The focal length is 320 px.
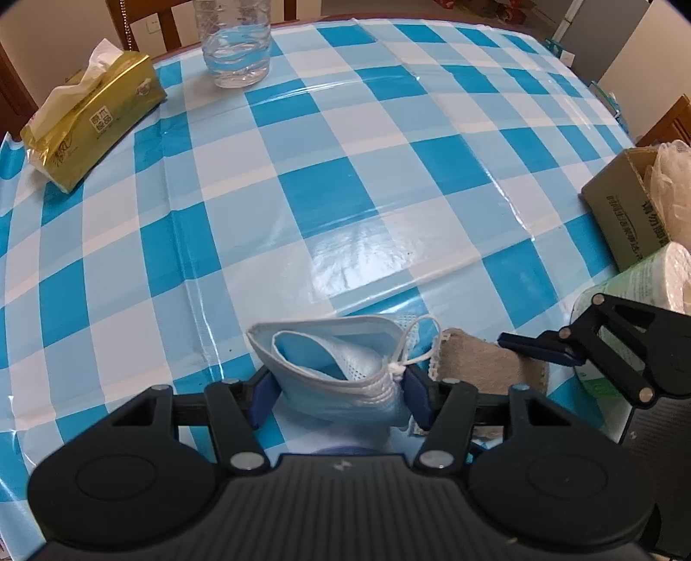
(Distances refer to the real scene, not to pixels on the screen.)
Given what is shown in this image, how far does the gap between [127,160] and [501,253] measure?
0.314 meters

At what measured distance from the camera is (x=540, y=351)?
157 mm

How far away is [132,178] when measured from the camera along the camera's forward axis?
0.210 metres

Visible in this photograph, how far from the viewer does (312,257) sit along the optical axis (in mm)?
203

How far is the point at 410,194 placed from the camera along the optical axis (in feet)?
0.742

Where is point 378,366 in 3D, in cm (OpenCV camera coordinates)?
(1.6, 3.2, 13.4)

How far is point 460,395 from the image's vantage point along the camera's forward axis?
0.308ft

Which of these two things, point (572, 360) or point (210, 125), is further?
point (210, 125)

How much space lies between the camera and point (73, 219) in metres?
0.194

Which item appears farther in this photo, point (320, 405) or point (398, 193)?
point (398, 193)

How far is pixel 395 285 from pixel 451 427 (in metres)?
0.134

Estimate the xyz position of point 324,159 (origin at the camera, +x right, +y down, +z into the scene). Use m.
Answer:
(-0.013, -0.098, 0.229)

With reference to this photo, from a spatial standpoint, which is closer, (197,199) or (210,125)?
(197,199)

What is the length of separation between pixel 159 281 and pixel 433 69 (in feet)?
1.123

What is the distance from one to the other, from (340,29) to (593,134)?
1.191 ft

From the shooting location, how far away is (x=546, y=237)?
0.754 ft

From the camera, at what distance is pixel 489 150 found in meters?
0.253

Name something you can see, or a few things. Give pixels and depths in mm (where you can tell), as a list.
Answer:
- mask (346,371)
- counter (346,181): 224 mm
